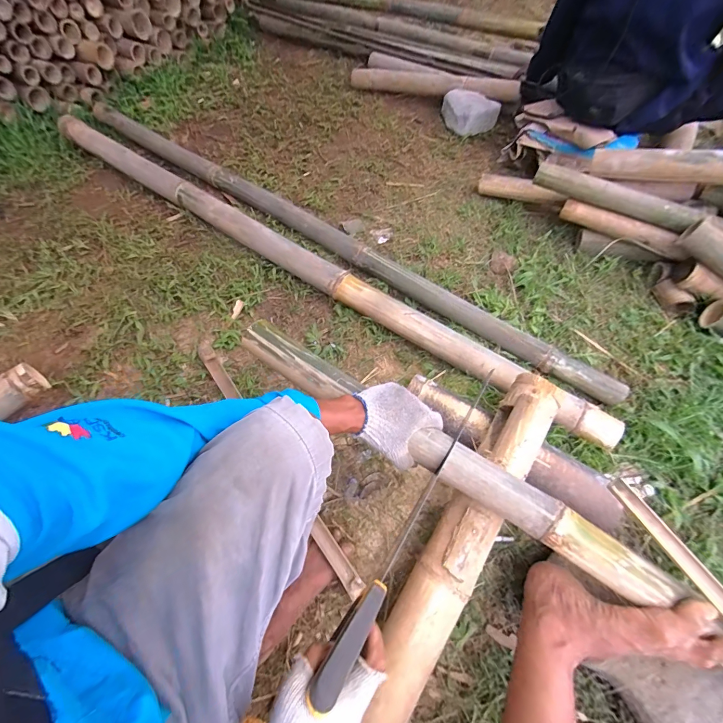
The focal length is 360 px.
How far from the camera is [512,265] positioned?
1038 mm

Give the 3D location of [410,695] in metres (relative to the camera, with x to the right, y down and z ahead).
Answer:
(0.069, 0.467, 0.509)

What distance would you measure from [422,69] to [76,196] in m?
1.41

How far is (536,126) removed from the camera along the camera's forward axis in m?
1.18

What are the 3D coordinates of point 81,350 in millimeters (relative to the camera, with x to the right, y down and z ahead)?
(-693, -28, 902)

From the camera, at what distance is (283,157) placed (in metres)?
1.32

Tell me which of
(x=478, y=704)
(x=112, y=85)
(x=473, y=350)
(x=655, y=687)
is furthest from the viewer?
(x=112, y=85)

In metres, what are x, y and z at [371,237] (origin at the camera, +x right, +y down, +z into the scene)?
(0.031, -0.382, 1.126)

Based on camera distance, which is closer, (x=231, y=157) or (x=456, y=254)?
(x=456, y=254)

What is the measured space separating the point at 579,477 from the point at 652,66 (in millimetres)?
1064

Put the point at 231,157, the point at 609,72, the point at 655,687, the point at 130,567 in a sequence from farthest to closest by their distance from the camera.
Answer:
the point at 231,157 > the point at 609,72 > the point at 655,687 > the point at 130,567

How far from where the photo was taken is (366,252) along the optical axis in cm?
100.6

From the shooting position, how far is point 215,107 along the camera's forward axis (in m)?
1.47

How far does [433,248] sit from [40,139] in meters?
1.44

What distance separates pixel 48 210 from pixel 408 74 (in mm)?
1450

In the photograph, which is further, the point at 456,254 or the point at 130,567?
the point at 456,254

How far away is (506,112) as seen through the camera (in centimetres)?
145.1

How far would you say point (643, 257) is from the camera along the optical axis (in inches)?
40.23

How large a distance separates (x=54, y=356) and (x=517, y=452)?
1.09 m

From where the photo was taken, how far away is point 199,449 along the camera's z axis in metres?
0.40

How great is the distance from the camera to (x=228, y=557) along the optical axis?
13.93 inches

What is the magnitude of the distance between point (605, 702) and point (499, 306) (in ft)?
2.54

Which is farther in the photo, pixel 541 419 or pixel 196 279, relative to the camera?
pixel 196 279
